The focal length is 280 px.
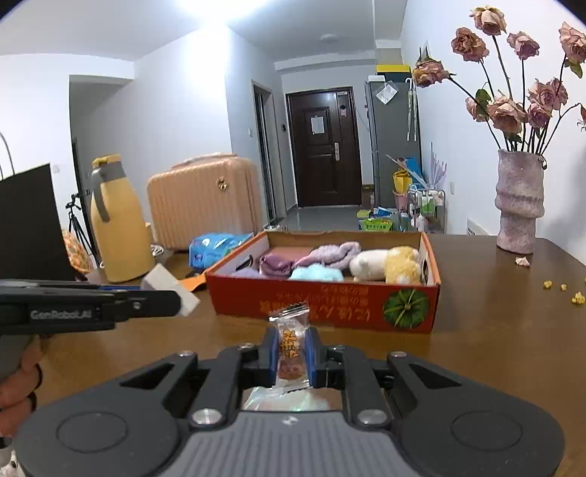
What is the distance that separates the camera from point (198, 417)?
0.051 metres

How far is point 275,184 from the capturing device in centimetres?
418.4

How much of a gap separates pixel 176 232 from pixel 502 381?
0.785 meters

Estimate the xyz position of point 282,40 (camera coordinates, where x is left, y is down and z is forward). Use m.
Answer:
(0.150, -2.854, 3.310)

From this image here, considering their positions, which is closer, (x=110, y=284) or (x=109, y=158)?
(x=109, y=158)

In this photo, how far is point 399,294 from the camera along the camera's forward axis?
312 millimetres

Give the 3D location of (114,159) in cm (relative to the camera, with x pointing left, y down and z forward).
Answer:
(43.1, -20.4, 56.5)

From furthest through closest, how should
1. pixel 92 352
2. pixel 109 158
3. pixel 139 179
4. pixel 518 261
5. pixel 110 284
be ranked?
pixel 139 179 > pixel 110 284 > pixel 109 158 > pixel 518 261 > pixel 92 352

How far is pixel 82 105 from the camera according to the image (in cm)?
313.8

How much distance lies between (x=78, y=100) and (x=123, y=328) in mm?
4645

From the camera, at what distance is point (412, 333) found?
12.67 inches

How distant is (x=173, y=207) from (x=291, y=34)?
11.926ft

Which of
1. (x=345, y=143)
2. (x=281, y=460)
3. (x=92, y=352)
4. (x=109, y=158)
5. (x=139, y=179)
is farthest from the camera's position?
(x=345, y=143)

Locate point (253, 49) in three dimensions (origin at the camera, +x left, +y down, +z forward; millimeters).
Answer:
(549, -2737, 3348)

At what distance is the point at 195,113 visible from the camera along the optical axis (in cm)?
280.5

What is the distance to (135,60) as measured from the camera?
9.101 ft

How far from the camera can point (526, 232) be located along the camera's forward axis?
19.26 inches

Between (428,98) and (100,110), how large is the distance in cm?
417.1

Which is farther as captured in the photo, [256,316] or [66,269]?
[66,269]

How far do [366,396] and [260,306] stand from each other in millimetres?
337

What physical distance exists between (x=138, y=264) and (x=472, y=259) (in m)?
0.774

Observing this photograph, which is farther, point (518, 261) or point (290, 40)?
point (290, 40)

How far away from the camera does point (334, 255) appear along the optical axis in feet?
1.641
